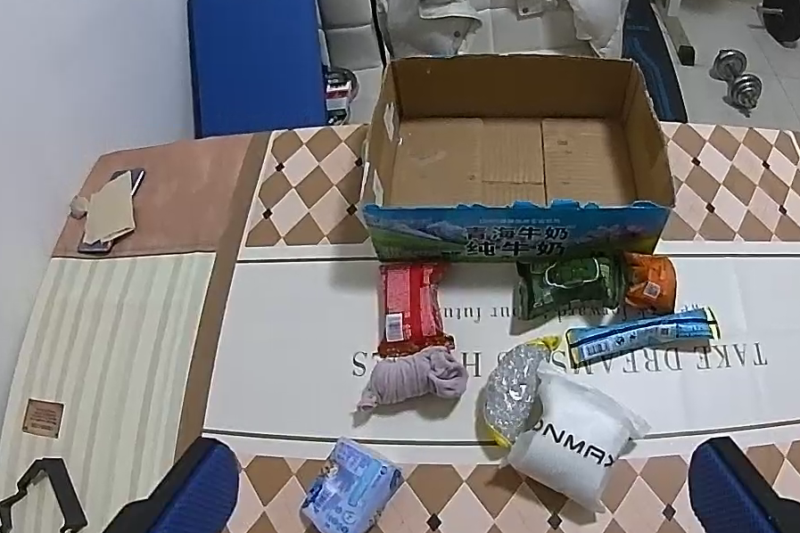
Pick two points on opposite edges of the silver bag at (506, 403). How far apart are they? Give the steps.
Real span ≈ 10.0 cm
Endpoints: (497, 441), (523, 344)
Span in pixels = √((523 - 497)² + (441 - 344)²) = 100 px
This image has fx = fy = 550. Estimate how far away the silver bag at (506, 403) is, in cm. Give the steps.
Distance from the camera = focal length × real span / span in pixels = 550 × 10.0 / 100 = 55.0 cm
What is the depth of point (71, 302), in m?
0.583
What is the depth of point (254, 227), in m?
0.638
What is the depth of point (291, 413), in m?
0.517
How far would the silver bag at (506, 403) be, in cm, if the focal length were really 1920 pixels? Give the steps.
Distance from the camera = focal length × real span / span in pixels = 1920 × 10.0 / 100 = 192.0 cm
